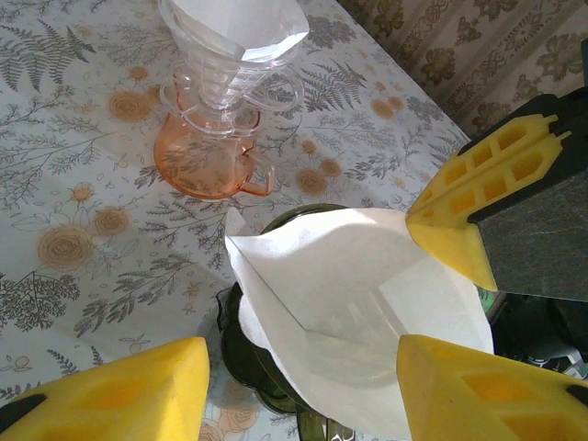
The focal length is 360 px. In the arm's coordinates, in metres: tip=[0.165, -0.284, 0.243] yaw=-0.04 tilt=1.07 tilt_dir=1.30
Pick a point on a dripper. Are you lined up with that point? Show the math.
Dripper: pixel (246, 361)
Spot straight below the gripper: (189, 417)
Gap right in the picture: about 0.016 m
Gap up in the picture: about 0.023 m
Picture right, in the arm's axes = (cos(yaw), sin(yaw)) = (cos(-0.04), sin(-0.04)) = (0.999, -0.040)
Picture up, in the arm's axes = (-sin(yaw), cos(yaw)) = (0.040, 0.999)
Move = gap right * picture right + gap up * picture up = 0.016 * (0.999, -0.040) + 0.023 * (0.040, 0.999) = (0.017, 0.022) m
Goal = tip + move = (0.165, -0.284) + (0.017, 0.022) = (0.182, -0.262) m
Length of the move = sqrt(0.017^2 + 0.022^2) = 0.028 m
Lined up (within 0.02 m)? 0.028 >= 0.02, so no
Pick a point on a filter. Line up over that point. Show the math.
Filter: pixel (358, 294)
Spot straight below the gripper: (189, 417)
Gap right in the picture: about 0.044 m
Gap up in the picture: about 0.037 m
Picture right, in the arm's axes = (cos(yaw), sin(yaw)) = (cos(-0.04), sin(-0.04)) = (0.999, -0.040)
Picture up, in the arm's axes = (-sin(yaw), cos(yaw)) = (0.040, 0.999)
Move = gap right * picture right + gap up * picture up = 0.044 * (0.999, -0.040) + 0.037 * (0.040, 0.999) = (0.045, 0.035) m
Goal = tip + move = (0.165, -0.284) + (0.045, 0.035) = (0.210, -0.249) m
Length of the move = sqrt(0.045^2 + 0.035^2) = 0.057 m
Lined up already (within 0.02 m)? 0.057 >= 0.02, so no
